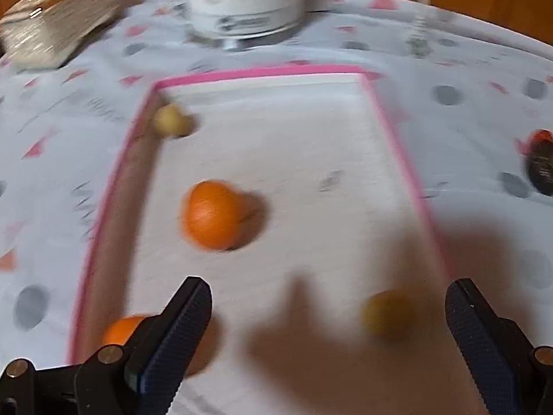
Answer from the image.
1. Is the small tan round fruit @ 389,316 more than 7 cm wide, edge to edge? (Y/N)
N
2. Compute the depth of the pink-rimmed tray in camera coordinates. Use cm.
That's 14 cm.
